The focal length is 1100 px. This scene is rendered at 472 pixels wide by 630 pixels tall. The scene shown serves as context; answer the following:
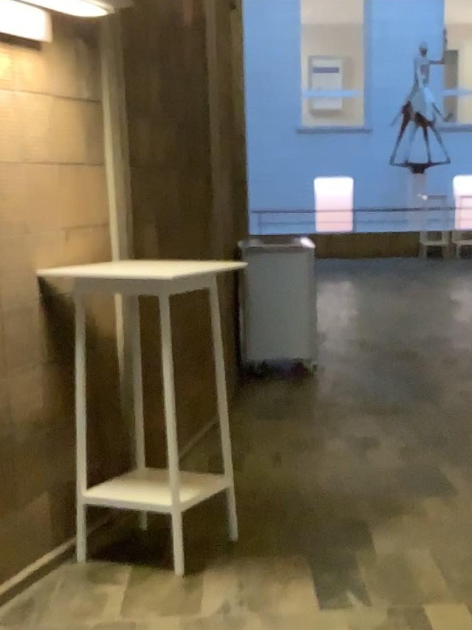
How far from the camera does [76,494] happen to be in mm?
4417

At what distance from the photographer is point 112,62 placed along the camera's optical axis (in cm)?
485

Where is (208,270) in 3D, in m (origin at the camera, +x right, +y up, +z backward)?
(-0.11, 0.17, -4.42)

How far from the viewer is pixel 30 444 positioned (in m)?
4.21

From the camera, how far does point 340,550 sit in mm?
4383

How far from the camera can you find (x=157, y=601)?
394 cm

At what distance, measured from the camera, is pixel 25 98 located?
164 inches

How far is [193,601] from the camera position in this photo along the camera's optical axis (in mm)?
3923

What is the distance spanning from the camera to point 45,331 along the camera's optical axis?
434 cm

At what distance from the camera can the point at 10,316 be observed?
407cm
